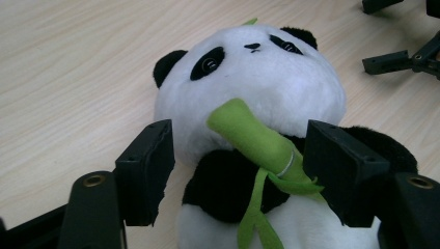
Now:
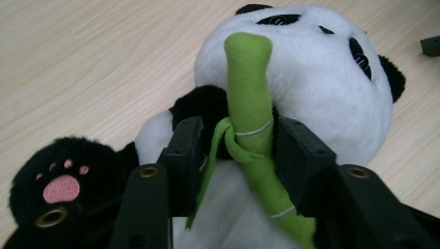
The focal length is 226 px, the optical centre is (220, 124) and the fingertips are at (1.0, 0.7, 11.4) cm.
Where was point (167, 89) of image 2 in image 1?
[132, 90]
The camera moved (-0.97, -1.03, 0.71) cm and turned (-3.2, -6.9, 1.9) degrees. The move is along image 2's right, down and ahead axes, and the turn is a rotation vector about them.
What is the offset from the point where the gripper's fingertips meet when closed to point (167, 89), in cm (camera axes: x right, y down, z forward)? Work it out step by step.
In image 1: (132, 90)
Lens distortion: small
Without the rotation = (132, 90) rotated by (3.2, 6.9, -1.9) degrees = (160, 81)
Disparity in y = 81 - 89 = -8 px, too small to triangulate
Depth by eye ≈ 23.4 cm
Right of the camera = (x - centre x) * depth / focal length = (167 - 220) * 23.4 / 226 = -5.5 cm
Down from the camera = (y - centre y) * depth / focal length = (89 - 124) * 23.4 / 226 = -3.6 cm
Offset = (right, down, depth) - fingertips = (-5.5, -3.6, 23.4) - (1.0, 0.7, 11.4) = (-6.5, -4.3, 12.0) cm
Would the fingertips close on that exact spot? no
